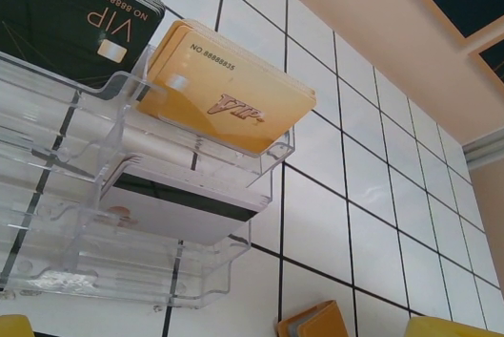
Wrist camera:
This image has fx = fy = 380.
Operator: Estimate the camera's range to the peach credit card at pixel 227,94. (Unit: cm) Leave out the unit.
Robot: 20
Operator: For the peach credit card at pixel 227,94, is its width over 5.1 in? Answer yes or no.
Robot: No.
